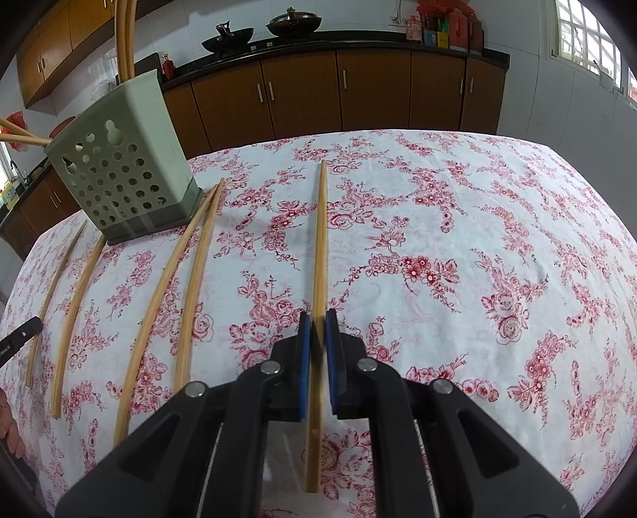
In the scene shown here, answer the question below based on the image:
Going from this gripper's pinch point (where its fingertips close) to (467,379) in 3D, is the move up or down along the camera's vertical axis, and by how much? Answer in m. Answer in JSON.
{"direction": "down", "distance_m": 0.024}

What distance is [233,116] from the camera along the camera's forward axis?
107.3cm

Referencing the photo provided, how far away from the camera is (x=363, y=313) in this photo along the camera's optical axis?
0.13 metres

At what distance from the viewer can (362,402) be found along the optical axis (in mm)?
68

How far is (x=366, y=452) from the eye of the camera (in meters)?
0.08

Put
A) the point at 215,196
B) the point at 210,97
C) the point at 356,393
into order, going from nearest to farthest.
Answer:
the point at 356,393 → the point at 215,196 → the point at 210,97

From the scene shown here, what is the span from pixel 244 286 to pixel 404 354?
0.338 feet

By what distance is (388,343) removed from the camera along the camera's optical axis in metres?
0.12

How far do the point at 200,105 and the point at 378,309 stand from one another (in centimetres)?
135.7

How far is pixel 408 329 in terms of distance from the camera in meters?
0.12

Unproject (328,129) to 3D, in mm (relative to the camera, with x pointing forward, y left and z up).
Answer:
(1213, -61, 719)

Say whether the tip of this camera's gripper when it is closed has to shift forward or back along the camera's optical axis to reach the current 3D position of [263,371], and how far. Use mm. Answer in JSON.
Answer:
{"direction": "back", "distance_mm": 54}

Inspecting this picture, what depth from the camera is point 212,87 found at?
0.93 metres

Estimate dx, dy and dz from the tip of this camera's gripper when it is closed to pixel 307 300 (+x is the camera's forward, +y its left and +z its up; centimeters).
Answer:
(1.0, 0.7, 1.3)

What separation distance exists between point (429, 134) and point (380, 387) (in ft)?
1.11

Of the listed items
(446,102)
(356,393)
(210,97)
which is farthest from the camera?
(446,102)

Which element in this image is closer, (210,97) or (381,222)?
(381,222)

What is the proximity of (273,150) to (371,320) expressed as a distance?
23.8 cm

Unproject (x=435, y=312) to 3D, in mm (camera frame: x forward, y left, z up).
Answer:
(124, -66, -29)

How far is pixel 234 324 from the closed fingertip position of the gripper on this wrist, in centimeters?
4.9

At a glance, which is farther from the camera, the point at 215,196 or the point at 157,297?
the point at 215,196

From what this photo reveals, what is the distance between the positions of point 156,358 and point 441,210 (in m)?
0.23

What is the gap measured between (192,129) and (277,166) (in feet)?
4.00

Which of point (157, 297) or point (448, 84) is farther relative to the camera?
point (448, 84)

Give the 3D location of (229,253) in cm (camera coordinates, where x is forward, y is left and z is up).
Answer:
(17.0, 6.4, 0.5)

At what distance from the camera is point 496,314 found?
116 mm

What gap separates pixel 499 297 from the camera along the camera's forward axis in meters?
0.12
